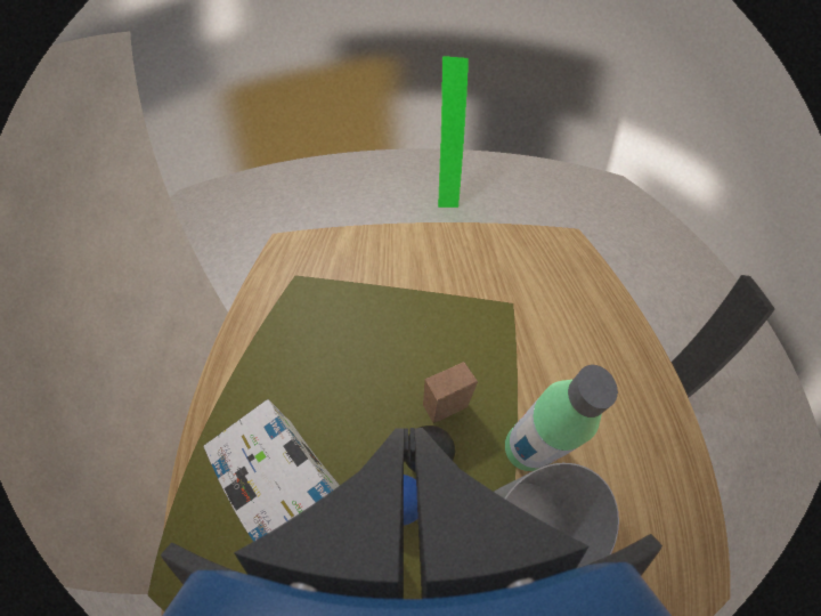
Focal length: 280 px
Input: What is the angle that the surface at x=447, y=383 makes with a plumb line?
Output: 90°
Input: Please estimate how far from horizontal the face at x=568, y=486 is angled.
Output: 89°
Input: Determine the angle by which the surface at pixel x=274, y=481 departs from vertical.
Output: 90°
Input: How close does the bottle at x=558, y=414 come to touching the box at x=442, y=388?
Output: 0.047 metres
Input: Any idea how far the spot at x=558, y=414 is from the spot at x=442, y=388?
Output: 0.091 metres
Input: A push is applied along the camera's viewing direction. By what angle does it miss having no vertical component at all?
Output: 46°
